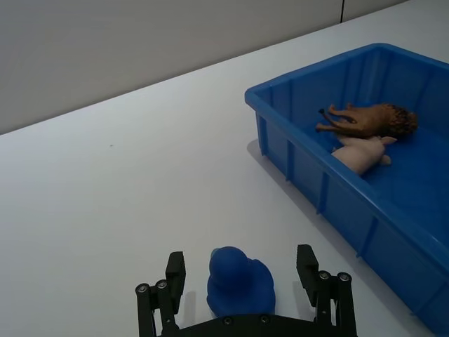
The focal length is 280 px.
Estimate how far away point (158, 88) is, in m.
0.45
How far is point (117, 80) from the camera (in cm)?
45.3
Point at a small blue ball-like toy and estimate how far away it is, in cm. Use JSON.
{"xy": [240, 283], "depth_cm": 16.7}
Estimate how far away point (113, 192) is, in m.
0.29
